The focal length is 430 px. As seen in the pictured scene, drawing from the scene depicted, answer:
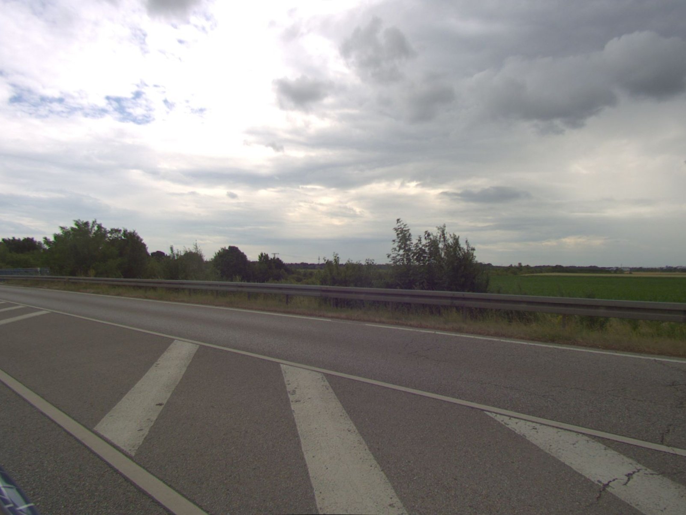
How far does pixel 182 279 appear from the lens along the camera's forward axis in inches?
819

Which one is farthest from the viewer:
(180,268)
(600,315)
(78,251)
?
(78,251)

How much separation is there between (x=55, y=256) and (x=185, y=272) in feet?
54.3

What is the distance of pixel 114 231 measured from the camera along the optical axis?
124 feet

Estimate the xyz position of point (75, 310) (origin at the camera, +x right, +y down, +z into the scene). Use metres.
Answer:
(-8.70, 1.68, 13.68)

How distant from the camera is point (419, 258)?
1286cm

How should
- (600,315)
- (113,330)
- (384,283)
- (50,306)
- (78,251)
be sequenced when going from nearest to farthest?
(600,315) < (113,330) < (384,283) < (50,306) < (78,251)

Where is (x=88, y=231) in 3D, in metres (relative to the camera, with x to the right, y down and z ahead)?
(-19.75, -1.92, 32.66)

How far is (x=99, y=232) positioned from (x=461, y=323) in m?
33.9

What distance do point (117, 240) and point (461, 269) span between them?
34961 mm

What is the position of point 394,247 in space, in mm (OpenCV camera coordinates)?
(1619, -292, 13519)

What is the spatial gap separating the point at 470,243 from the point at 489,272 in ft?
4.17

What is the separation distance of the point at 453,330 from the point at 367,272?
501cm

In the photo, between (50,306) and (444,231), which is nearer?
(444,231)

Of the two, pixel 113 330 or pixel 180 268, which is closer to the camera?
pixel 113 330

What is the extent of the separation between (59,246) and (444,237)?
1322 inches

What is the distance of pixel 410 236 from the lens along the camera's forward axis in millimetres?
13762

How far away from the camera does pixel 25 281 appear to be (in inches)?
1297

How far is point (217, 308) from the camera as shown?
13537 mm

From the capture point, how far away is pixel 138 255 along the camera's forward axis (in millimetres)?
35837

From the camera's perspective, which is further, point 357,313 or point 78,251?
point 78,251

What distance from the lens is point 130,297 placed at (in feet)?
60.9

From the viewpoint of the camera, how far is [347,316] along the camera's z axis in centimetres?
1078
